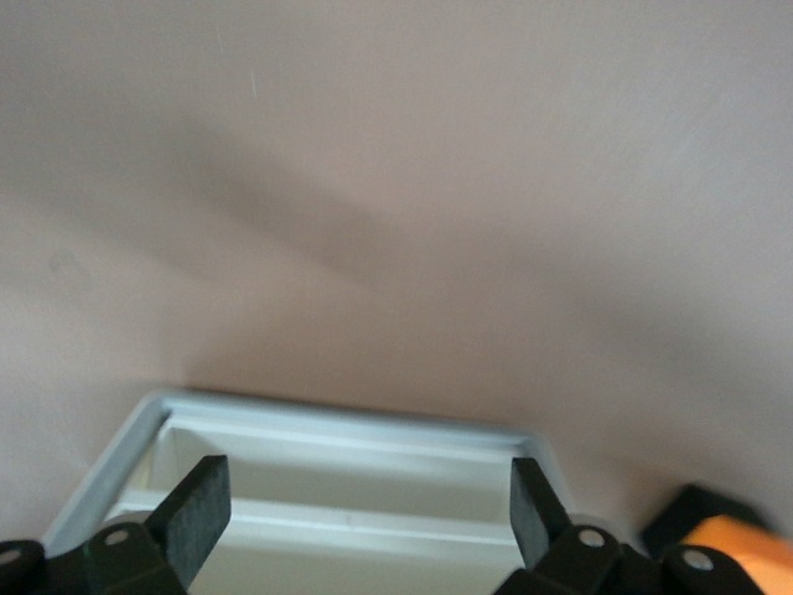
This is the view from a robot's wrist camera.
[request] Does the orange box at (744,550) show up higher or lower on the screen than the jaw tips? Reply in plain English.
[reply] In the picture, the orange box at (744,550) appears lower than the jaw tips.
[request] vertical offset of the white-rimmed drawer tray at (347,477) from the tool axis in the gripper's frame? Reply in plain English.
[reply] The TCP, moving up or down in the gripper frame to center on the white-rimmed drawer tray at (347,477), needs to go 0.082 metres down.
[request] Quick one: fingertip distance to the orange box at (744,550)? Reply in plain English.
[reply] Distance from the fingertips to the orange box at (744,550): 0.319 metres.
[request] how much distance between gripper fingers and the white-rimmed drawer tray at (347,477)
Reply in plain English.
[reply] The distance from the fingertips to the white-rimmed drawer tray at (347,477) is 0.201 metres.
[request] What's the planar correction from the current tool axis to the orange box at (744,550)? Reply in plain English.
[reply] In gripper coordinates, pointing the fingers straight at the orange box at (744,550) calls for a shift of 0.248 metres right and 0.124 metres down.
